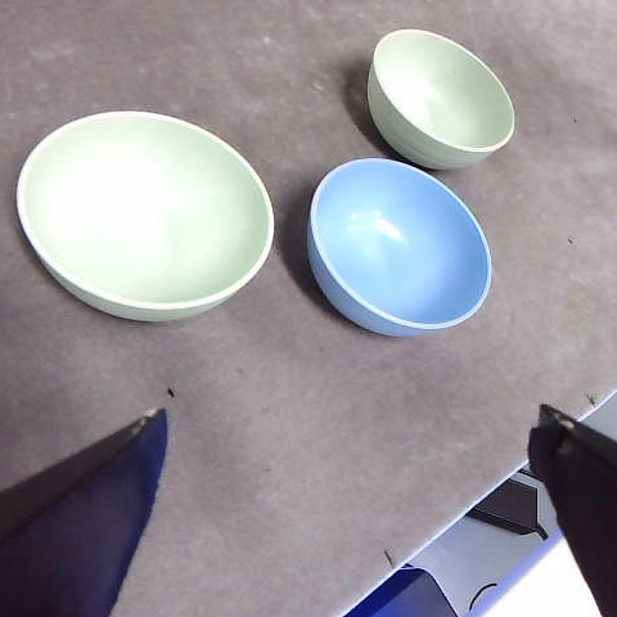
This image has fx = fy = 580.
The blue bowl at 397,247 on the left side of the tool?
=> no
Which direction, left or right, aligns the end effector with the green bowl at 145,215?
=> left
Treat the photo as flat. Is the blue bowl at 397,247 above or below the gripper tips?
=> above
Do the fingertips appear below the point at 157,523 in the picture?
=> no
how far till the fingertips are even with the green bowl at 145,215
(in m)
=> 0.263
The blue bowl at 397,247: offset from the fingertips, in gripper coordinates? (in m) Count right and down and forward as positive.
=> (0.036, 0.041, 0.325)
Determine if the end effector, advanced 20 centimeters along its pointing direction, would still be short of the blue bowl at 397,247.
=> yes
